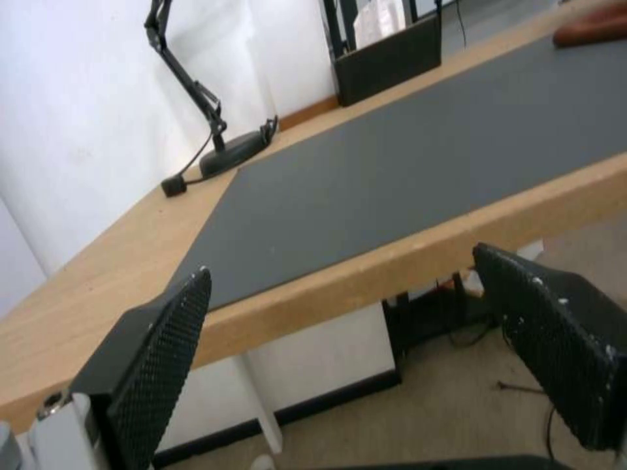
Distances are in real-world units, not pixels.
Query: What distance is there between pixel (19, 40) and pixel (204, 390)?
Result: Best guess: 905 mm.
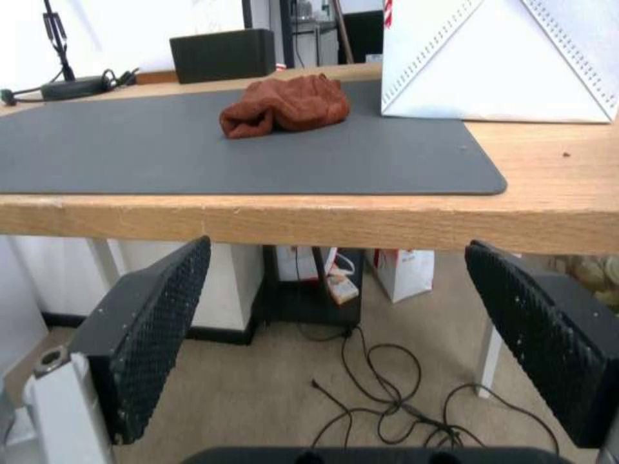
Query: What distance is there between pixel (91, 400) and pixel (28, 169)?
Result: Best guess: 342 mm.
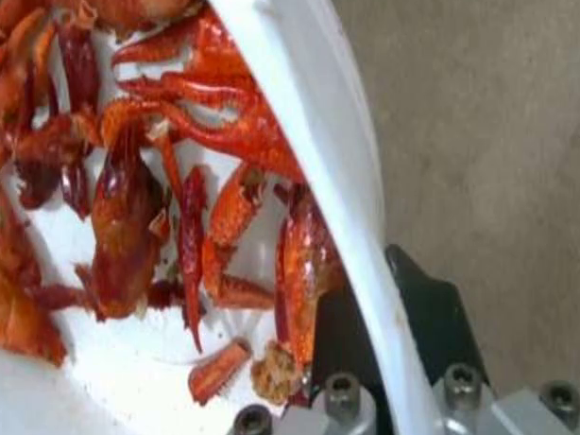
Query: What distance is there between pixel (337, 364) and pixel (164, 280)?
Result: Best guess: 120 mm.
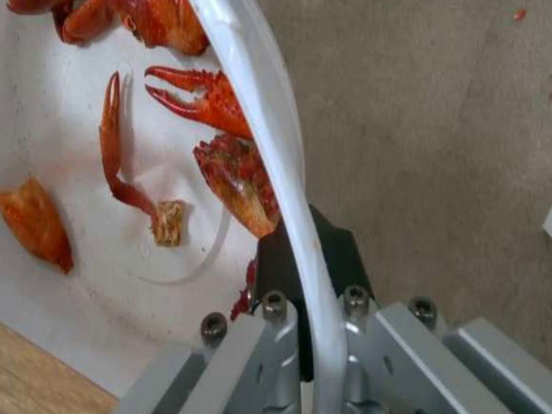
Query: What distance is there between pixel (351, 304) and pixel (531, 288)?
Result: Best guess: 866 mm.
